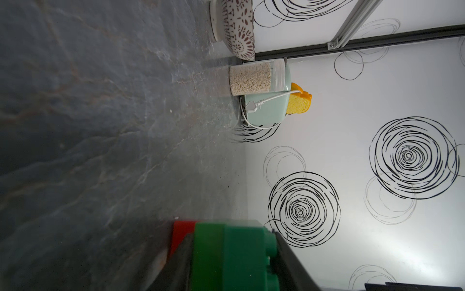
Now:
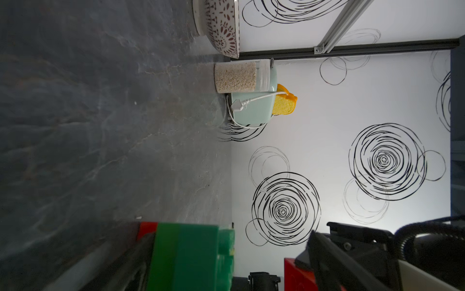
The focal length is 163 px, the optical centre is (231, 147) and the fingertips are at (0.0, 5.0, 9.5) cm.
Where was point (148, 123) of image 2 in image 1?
[180, 128]
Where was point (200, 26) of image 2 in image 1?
[217, 32]
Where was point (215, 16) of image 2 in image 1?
[233, 22]
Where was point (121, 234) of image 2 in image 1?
[164, 232]
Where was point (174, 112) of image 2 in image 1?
[199, 117]
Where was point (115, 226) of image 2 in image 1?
[160, 225]
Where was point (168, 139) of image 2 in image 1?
[196, 143]
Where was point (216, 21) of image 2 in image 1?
[234, 27]
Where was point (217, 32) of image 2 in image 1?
[235, 37]
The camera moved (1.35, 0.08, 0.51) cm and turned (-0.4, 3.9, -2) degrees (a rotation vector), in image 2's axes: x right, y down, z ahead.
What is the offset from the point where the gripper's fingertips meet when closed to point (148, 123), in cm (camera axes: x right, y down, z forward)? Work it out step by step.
In image 1: (180, 128)
Lens distortion: small
Without the rotation = (180, 128) rotated by (0.4, -3.9, 2) degrees = (168, 124)
Disparity in x = 168 - 148 = 20 px
Pixels from centre = 168 - 231 = -63 px
Depth = (focal length * move right - pixels from centre * move ahead) / disparity = (163 * 1.35 - (-63) * 0.51) / 20 = (220.05 - (-32.13)) / 20 = 252.18 / 20 = 12.6 cm
Right of the camera ~ -6.4 cm
Down from the camera ~ -1.7 cm
From the fingertips = (right, down, depth) - fingertips = (-6.4, -1.7, 12.6) - (0.0, 5.0, 9.5) = (-6.4, -6.7, 3.1) cm
Between the fingers? no
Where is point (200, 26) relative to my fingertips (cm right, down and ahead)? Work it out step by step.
In image 1: (217, 32)
Lens distortion: small
Without the rotation = (217, 32) rotated by (0.4, -3.9, 2) degrees = (210, 29)
Disparity in x = 210 - 200 = 10 px
Pixels from centre = 210 - 231 = -21 px
Depth = (focal length * move right - pixels from centre * move ahead) / disparity = (163 * 1.35 - (-21) * 0.51) / 10 = (220.05 - (-10.71)) / 10 = 230.76 / 10 = 23.1 cm
Right of the camera ~ -4.3 cm
Down from the camera ~ -16.1 cm
From the fingertips = (right, down, depth) - fingertips = (-4.3, -16.1, 23.1) - (0.0, 5.0, 9.5) = (-4.3, -21.1, 13.6) cm
Between the fingers? no
